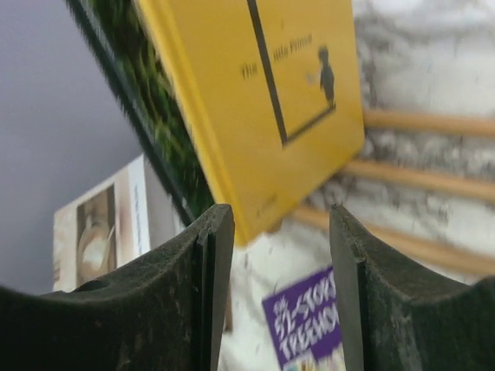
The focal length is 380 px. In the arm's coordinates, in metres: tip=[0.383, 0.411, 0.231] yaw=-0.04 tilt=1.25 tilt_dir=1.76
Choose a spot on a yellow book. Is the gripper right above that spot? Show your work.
Yellow book: at (246, 15)
Going straight down, the gripper lands at: (431, 248)
Offset right in the image ~ -0.038 m
Offset up in the image ~ 0.124 m
Image right, in the arm's axes = (cos(yaw), sin(yaw)) = (cos(-0.04), sin(-0.04)) = (0.999, -0.040)
Image up, in the arm's axes = (-sin(yaw), cos(yaw)) = (0.040, 0.999)
Move = offset right * image right + offset up * image up = -0.038 * (0.999, -0.040) + 0.124 * (0.040, 0.999) = (-0.033, 0.125) m
Target = tip + move = (0.383, 0.411) + (-0.033, 0.125) = (0.350, 0.536) m
Length of the move = sqrt((-0.033)**2 + 0.125**2) = 0.129 m
Lined up (within 0.02 m)? 0.129 >= 0.02, so no
